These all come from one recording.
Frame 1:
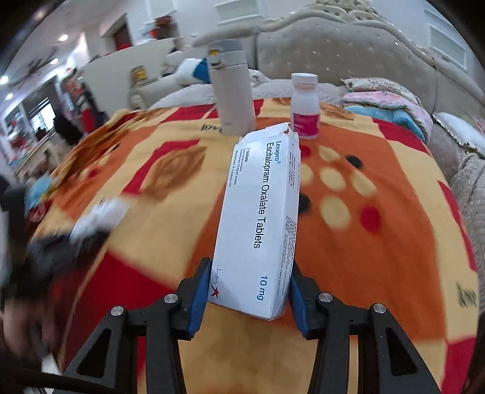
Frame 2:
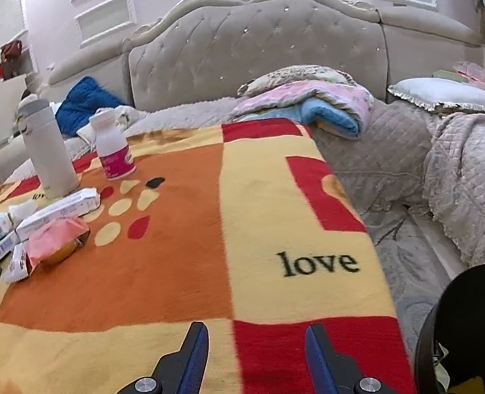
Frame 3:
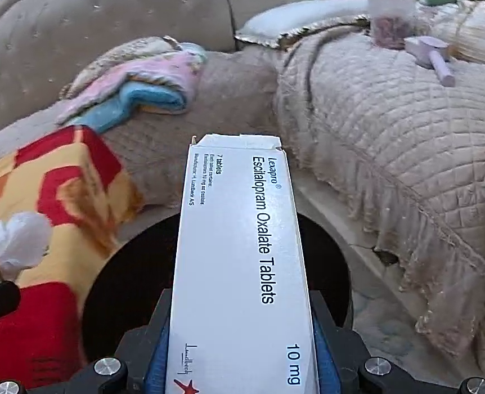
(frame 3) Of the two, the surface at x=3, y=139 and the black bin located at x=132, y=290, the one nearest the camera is the black bin located at x=132, y=290.
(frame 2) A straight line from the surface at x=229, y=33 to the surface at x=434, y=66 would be 118.6 cm long.
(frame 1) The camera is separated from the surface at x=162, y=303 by 7.1 cm.
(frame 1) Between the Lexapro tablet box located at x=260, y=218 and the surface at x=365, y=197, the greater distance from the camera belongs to the surface at x=365, y=197.
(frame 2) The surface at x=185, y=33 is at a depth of 139.3 cm.
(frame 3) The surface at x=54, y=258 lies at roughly 28.1 cm from the camera.
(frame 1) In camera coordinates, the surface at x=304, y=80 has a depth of 21.0 cm.
